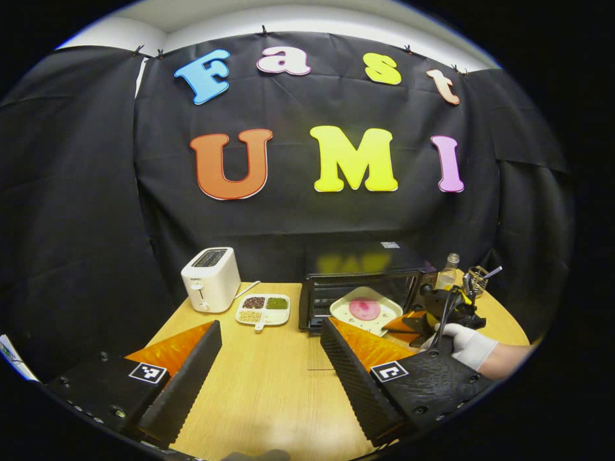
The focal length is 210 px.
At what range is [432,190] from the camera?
0.741 metres

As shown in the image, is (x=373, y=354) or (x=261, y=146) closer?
(x=373, y=354)

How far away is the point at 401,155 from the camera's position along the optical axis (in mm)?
711

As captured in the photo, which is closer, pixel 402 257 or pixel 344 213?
pixel 402 257

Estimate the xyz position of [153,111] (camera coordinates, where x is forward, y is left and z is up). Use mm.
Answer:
(521, 573, 553)

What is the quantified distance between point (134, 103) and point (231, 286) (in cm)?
92.7

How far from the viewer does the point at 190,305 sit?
52.4 cm

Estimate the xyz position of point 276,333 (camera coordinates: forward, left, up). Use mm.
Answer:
(452, 68, -289)

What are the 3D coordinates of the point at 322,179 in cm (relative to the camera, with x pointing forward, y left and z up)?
(71.0, -5.6, 20.0)

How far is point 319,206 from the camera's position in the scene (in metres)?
0.724

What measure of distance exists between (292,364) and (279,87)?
0.956 metres

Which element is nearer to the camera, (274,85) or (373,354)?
(373,354)

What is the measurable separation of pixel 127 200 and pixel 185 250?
324 millimetres

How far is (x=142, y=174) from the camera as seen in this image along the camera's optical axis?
0.579m

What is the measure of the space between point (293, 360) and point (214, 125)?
84.7 cm

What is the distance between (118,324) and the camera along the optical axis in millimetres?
426

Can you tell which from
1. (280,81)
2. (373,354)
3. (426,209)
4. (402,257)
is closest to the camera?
(373,354)

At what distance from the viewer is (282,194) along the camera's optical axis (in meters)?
0.704

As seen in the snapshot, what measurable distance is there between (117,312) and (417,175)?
125.7 cm

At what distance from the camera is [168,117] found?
21.71 inches

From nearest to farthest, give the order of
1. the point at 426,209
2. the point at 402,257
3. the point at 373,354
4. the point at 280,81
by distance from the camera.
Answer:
1. the point at 373,354
2. the point at 402,257
3. the point at 280,81
4. the point at 426,209

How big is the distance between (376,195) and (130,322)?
3.470ft

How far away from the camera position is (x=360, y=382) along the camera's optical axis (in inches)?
2.72
